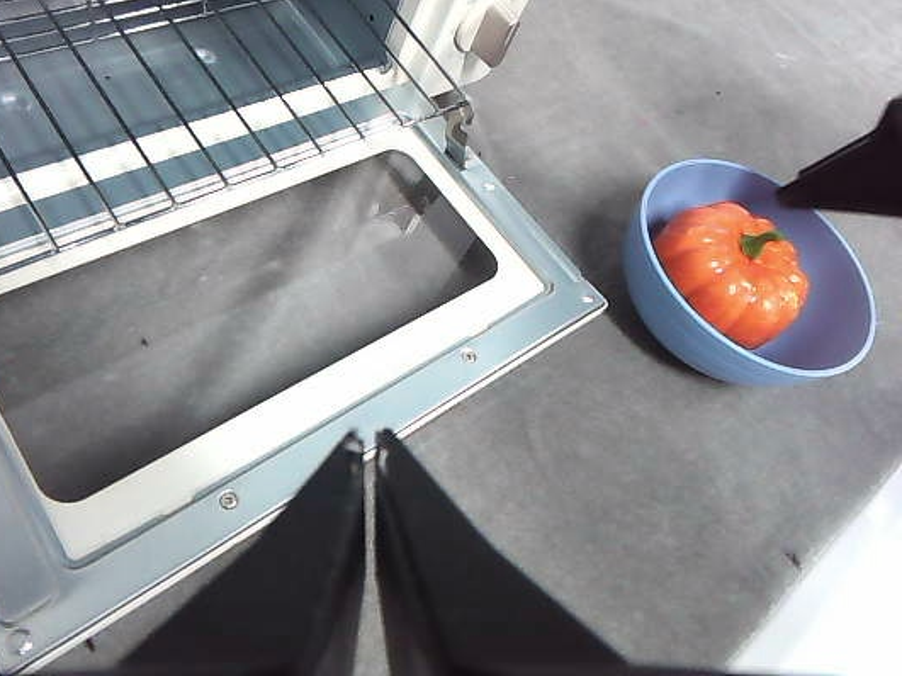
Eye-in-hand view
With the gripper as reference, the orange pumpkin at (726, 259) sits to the right.
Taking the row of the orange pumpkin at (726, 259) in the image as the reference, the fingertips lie below it.
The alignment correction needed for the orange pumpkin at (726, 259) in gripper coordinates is 182 mm right and 62 mm down.
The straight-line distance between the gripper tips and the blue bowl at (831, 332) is 369 mm.
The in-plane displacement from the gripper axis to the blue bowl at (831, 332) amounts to 243 mm right and 103 mm down.
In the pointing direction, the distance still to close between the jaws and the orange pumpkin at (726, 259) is 260 mm.
